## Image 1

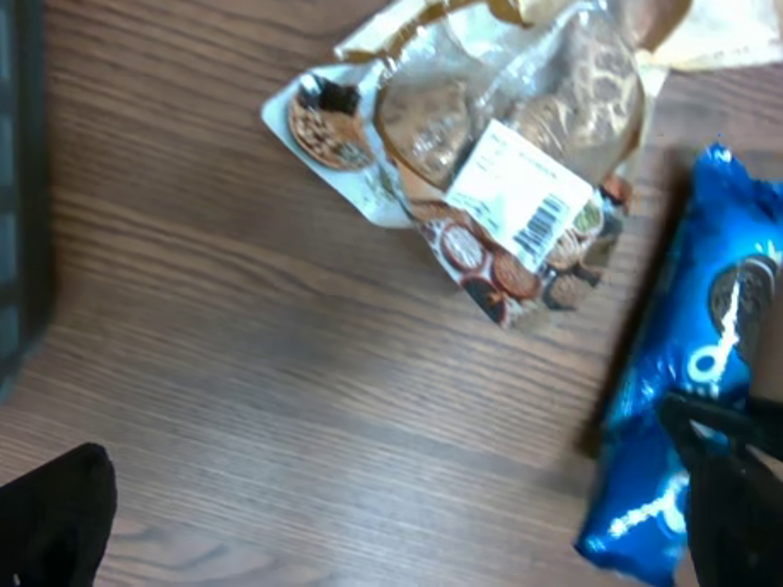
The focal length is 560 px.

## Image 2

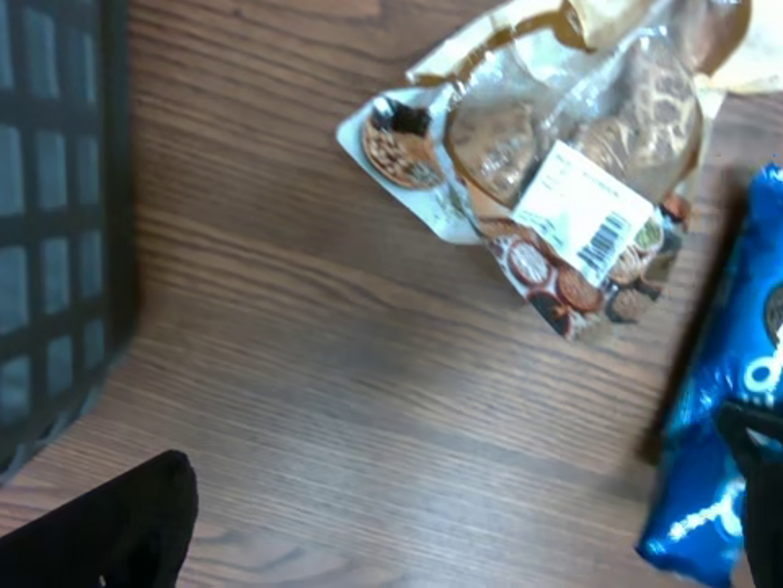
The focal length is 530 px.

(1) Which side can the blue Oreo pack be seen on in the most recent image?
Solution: Right.
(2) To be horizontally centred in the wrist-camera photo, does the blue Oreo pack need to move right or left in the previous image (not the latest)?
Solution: Left.
